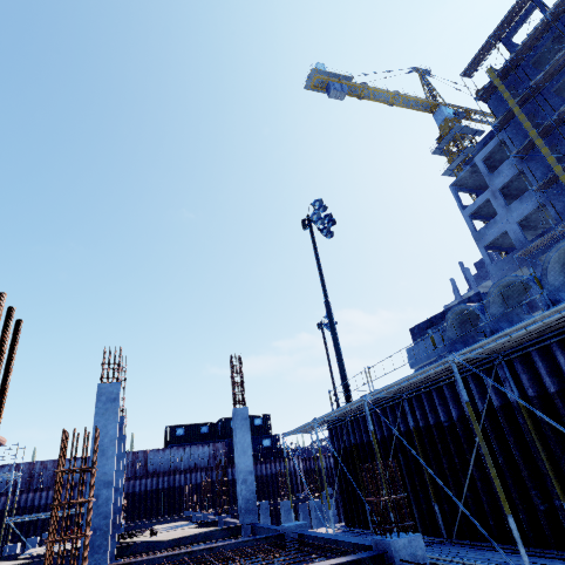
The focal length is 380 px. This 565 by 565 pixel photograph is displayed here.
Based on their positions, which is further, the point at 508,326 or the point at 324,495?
the point at 324,495

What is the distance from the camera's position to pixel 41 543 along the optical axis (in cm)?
2355

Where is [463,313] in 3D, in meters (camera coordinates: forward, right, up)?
(10.88, 5.11, -0.85)

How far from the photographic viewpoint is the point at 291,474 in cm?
3931

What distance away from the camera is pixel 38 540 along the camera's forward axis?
924 inches

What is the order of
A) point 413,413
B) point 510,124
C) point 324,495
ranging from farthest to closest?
point 510,124 → point 324,495 → point 413,413

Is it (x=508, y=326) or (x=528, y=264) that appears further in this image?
(x=528, y=264)

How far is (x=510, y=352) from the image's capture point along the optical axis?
9.09 meters

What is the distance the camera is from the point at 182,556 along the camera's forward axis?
950cm

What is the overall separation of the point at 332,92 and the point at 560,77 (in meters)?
28.7

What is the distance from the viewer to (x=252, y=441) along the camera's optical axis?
41.9 m

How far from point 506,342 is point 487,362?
5.45ft

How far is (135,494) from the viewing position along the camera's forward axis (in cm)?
3417

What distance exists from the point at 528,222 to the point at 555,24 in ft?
55.1

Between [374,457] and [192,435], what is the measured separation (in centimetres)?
3529

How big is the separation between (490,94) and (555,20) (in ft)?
23.1

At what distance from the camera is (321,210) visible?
21969mm

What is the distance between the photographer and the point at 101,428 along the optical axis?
9933 mm

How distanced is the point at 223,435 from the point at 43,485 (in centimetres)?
1759

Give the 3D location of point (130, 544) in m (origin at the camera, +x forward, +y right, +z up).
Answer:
(13.09, -5.23, -8.93)

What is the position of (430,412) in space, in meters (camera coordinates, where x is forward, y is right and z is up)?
(11.67, 4.44, -3.87)

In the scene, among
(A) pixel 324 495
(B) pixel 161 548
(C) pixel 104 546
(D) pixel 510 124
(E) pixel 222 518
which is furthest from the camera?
(D) pixel 510 124

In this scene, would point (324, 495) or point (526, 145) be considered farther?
point (526, 145)
